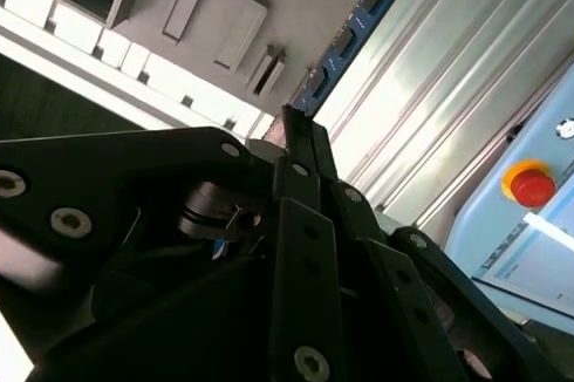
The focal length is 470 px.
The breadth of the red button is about 0.030 metres.
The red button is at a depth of 0.349 metres.
